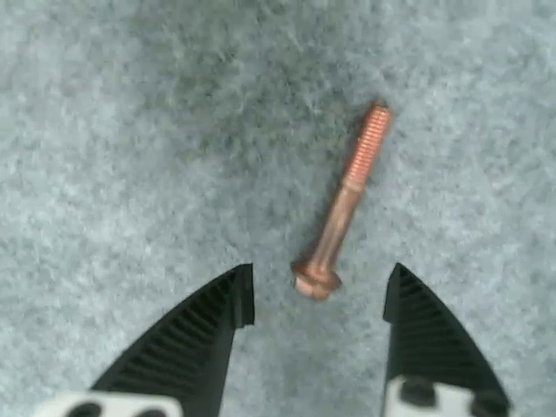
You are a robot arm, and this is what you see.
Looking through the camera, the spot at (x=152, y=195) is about 0.155m away.
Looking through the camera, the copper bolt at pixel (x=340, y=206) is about 0.148m away.
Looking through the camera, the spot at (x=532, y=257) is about 0.163m away.
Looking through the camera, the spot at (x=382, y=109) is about 0.139m away.
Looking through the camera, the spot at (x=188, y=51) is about 0.139m away.
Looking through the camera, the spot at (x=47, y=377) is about 0.184m away.
